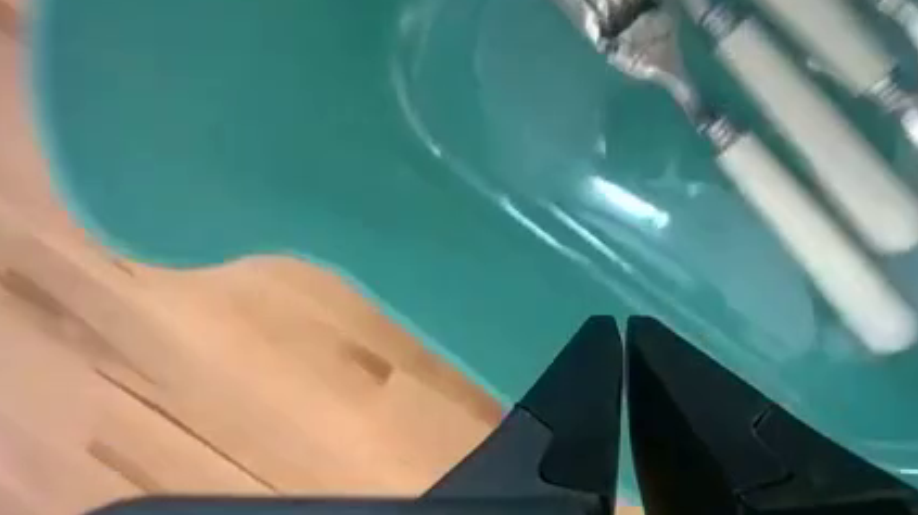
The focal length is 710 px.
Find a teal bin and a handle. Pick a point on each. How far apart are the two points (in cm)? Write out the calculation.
Teal bin: at (326, 96), depth ≈ 20.5 cm
Handle: at (871, 309), depth ≈ 21.6 cm
Offset in the image plane ≈ 17.5 cm
Depth offset = 21.6 - 20.5 = 1.1 cm
Distance = √(offset in the image plane² + depth offset²) = √(17.5² + 1.1²) = 17.5 cm
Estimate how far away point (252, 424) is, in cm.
29.8
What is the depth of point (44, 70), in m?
0.133
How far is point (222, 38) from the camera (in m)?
0.165
